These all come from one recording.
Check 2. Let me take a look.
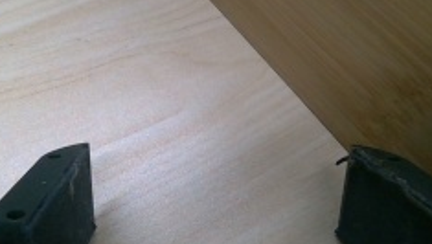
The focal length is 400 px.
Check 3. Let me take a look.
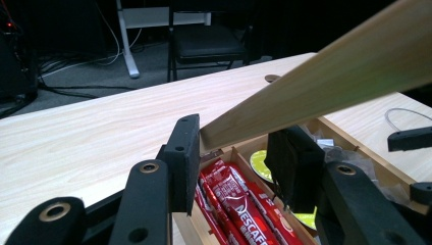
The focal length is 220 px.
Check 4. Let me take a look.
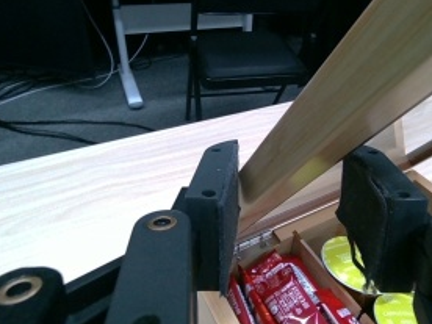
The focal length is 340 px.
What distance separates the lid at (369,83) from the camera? 6.0 cm
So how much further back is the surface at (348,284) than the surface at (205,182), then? 12.5 cm
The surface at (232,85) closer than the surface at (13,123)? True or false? true
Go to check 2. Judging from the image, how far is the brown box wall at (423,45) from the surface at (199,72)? 6.8 cm
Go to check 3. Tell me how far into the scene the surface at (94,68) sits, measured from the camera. 176.1 cm
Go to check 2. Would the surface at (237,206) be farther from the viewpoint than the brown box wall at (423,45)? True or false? true
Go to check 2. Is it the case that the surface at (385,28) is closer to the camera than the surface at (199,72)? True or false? true
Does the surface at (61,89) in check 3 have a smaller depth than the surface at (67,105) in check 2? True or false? false
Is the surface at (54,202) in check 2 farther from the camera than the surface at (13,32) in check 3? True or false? false
